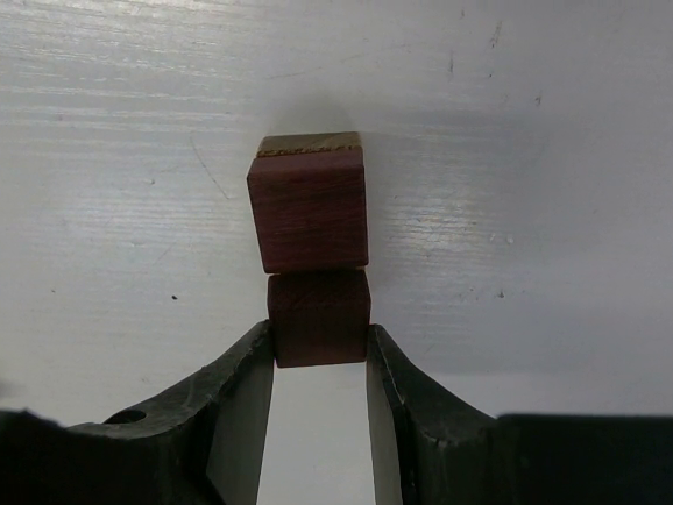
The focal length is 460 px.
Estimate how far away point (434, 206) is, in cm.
15.1
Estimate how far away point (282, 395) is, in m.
0.198
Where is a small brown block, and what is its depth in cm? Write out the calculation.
Position in the image: (318, 308)
Endpoints: (271, 321), (369, 314)
Size in the image = √((369 − 271)² + (321 − 314)²) = 98 px
True size ≈ 3.0 cm
Distance = focal length × true size / size in the image = 460 × 3.0 / 98 = 14.1 cm
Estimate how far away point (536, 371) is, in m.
0.194
